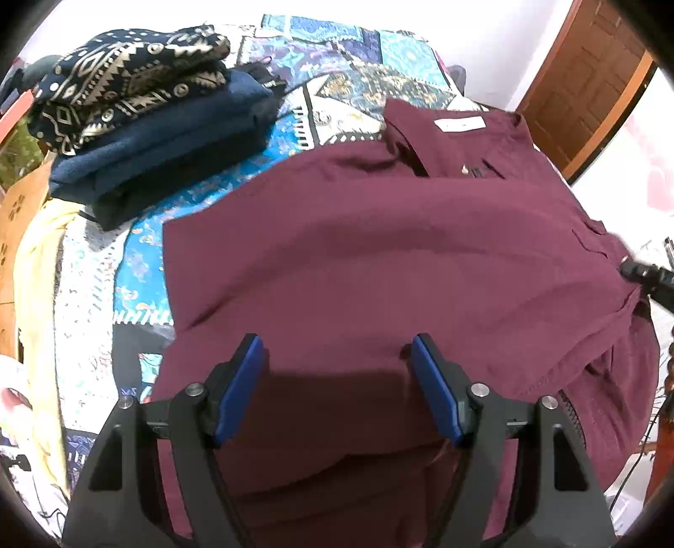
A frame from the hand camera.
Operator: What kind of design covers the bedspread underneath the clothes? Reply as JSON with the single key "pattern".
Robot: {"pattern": "patchwork"}
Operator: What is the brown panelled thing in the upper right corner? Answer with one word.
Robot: Door
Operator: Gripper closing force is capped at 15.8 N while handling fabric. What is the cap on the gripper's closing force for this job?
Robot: The closing force is capped at 15.8 N.
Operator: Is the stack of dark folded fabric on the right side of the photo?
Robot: No, the dark folded stack is on the left, towards the top.
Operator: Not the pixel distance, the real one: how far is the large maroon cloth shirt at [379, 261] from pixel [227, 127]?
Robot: 199 millimetres
